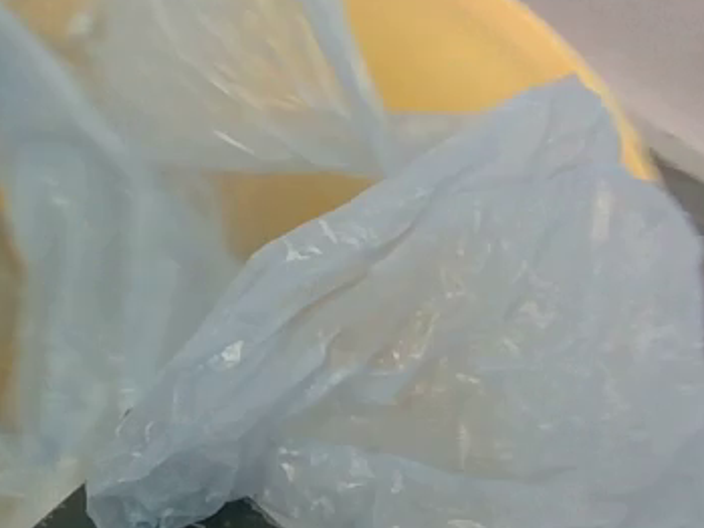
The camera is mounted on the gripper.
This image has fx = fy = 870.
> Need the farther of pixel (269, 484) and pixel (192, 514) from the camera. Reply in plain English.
Probably pixel (269, 484).
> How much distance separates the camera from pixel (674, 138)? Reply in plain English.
23.9 inches.
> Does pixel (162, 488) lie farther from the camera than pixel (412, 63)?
No
